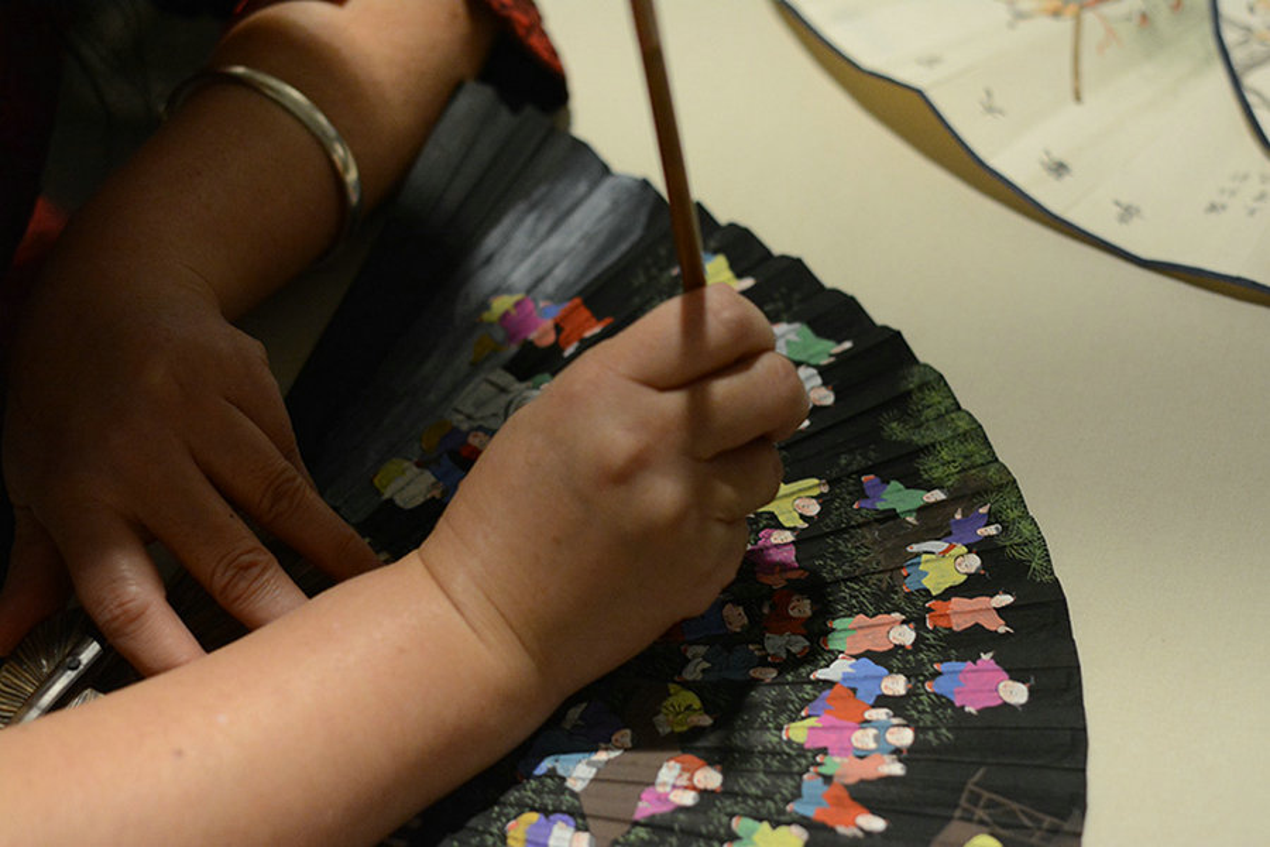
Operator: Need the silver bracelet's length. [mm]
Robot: 60
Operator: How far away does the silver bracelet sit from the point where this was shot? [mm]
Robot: 548
